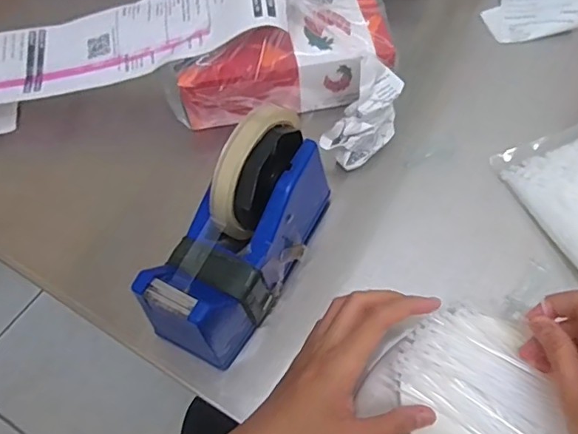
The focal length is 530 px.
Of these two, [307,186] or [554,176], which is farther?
[554,176]

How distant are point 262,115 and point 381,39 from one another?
16.4cm

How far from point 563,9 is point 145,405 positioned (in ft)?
3.27

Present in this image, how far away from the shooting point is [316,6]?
44.8cm

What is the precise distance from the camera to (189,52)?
0.42 m

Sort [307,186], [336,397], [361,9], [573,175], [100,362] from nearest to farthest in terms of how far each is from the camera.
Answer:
[336,397]
[307,186]
[573,175]
[361,9]
[100,362]

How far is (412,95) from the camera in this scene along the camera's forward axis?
2.571 ft

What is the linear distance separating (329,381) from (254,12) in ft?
0.89

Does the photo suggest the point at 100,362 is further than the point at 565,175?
Yes

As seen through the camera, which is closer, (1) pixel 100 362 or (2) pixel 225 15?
(2) pixel 225 15

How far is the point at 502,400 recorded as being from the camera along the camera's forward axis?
0.31 metres

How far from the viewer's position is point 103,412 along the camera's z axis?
1.09 metres

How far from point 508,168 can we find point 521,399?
19.8cm

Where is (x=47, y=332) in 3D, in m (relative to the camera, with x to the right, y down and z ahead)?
(-0.539, 0.263, 1.232)

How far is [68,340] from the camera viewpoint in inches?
47.54

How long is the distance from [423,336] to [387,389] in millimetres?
41

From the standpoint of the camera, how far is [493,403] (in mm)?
312

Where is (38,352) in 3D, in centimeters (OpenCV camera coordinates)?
(-55.3, 30.4, 121.4)

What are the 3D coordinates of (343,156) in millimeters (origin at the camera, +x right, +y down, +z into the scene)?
(46, -49, 436)

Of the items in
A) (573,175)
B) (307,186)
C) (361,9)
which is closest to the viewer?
(307,186)

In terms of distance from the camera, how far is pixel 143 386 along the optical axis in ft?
3.60

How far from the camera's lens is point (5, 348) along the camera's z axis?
48.38 inches

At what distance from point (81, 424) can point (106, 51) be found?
2.885 feet
